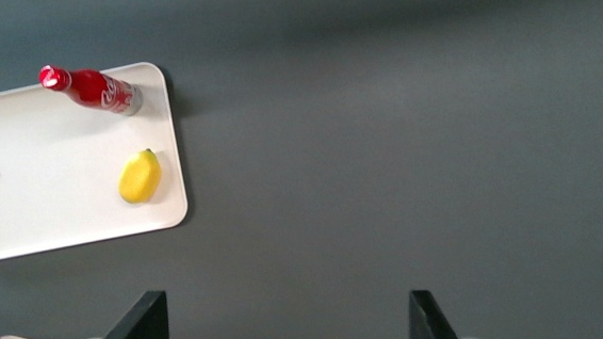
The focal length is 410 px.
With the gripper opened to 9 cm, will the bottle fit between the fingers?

Yes.

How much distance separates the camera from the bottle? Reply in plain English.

The bottle sits about 52.5 cm away.

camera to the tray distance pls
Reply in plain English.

Estimated at 67.2 cm.

